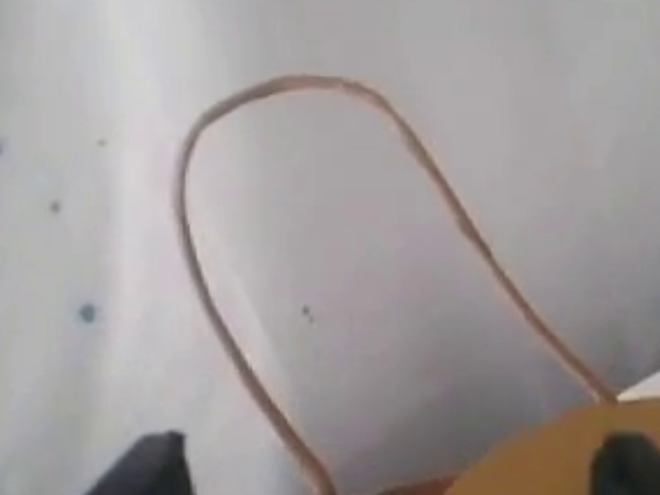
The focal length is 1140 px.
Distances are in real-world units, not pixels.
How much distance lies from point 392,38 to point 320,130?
0.06 metres

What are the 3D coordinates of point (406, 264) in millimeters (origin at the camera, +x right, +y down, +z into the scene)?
(46, 10, 687)

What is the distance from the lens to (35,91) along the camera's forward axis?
579mm

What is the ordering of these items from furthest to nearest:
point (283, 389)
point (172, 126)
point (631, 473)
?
point (283, 389), point (172, 126), point (631, 473)

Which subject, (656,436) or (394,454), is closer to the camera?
(656,436)

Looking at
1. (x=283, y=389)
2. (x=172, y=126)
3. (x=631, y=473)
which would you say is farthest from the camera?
(x=283, y=389)

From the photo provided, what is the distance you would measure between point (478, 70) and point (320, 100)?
98 millimetres

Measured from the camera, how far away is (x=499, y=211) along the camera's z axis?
696 mm

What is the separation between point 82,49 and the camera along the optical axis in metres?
0.57

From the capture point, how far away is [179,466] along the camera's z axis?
106mm

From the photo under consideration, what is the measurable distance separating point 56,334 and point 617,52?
36.9 cm

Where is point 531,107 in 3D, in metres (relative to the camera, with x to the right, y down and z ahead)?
(0.121, -0.084, 0.676)

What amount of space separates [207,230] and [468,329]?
7.63 inches

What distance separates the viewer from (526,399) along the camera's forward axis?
0.77 meters

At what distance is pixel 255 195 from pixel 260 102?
0.173 feet

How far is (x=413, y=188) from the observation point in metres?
0.67

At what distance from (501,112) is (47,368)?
298 mm

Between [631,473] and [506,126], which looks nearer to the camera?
[631,473]

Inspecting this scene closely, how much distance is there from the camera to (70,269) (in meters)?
0.63

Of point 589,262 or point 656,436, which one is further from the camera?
point 589,262

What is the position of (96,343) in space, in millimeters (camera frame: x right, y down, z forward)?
(-131, 54, 648)

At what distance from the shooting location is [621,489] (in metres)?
0.10

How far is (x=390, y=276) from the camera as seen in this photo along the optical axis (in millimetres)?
685
